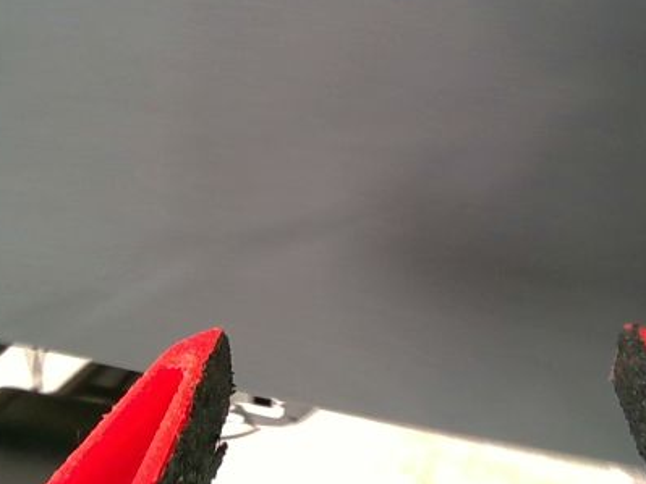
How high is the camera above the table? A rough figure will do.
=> Approx. 16cm.
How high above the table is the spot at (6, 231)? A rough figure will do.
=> Approx. 0cm.
